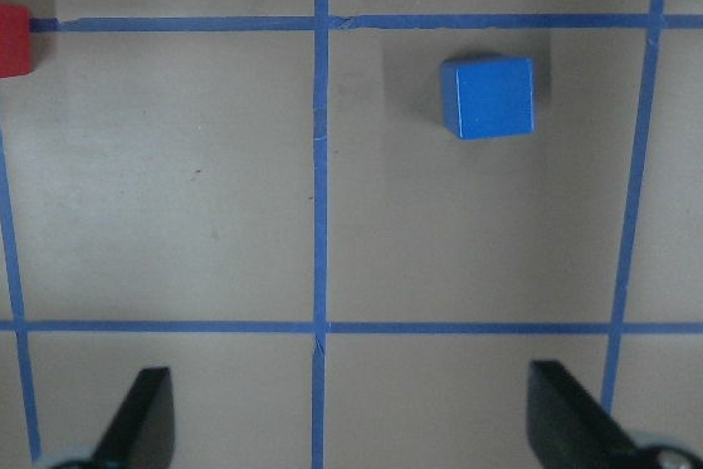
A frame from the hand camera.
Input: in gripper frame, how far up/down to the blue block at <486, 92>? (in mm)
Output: 84 mm up
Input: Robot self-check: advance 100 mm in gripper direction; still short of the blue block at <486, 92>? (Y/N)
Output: Y
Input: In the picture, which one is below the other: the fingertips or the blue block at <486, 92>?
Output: the fingertips
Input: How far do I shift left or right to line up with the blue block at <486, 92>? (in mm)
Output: 103 mm right
